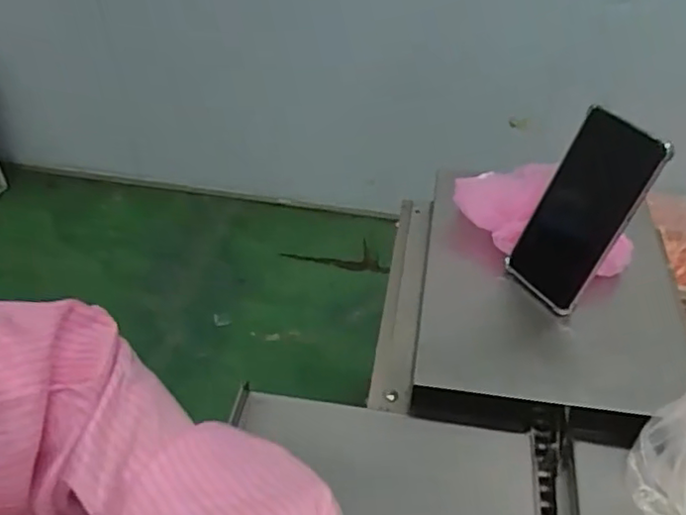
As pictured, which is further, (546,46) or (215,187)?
(215,187)

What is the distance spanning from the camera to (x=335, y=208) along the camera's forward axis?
1890 mm

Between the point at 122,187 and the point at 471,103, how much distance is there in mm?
1073

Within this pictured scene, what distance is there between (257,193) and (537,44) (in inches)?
35.38

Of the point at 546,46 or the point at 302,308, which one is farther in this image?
the point at 302,308

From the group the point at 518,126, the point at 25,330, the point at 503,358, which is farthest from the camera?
the point at 518,126

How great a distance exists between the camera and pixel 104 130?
1.71 metres

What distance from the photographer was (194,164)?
176.4 cm

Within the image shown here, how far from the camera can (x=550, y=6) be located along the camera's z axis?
1.30 m

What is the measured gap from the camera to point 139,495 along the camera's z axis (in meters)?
0.31

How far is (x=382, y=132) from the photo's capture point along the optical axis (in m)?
1.64

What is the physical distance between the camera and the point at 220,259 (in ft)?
5.45

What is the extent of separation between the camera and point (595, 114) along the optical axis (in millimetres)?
501

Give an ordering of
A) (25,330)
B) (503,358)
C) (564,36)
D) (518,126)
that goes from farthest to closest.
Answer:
(518,126)
(564,36)
(503,358)
(25,330)

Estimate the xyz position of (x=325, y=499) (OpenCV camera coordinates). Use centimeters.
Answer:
(-0.9, 12.3, 32.2)

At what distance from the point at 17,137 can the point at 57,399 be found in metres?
1.82

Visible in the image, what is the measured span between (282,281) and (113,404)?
1388 mm

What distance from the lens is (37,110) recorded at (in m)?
1.75

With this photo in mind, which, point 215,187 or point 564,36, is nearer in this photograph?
point 564,36

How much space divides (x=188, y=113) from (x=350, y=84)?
1.299 feet

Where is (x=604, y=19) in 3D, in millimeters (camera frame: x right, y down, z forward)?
(564, -514, 1339)

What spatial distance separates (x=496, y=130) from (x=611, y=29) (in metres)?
0.38

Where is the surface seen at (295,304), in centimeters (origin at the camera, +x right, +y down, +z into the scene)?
(-12.3, 12.3, 166.9)
